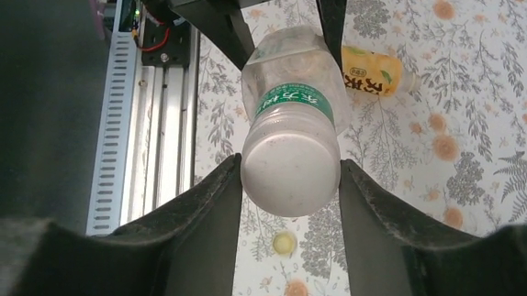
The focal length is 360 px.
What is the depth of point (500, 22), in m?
0.660
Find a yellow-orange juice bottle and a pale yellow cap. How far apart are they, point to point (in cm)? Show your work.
Yellow-orange juice bottle: at (372, 76), depth ≈ 52.6 cm
Pale yellow cap: at (283, 245), depth ≈ 48.5 cm
Offset in the image plane ≈ 26.5 cm
Depth offset = 52.6 − 48.5 = 4.1 cm
Straight-line distance = √(offset in the image plane² + depth offset²) = √(26.5² + 4.1²) = 26.8 cm
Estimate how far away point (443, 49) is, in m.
0.624
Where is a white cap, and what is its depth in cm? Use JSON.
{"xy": [289, 167], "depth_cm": 13.6}
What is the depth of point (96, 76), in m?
0.535
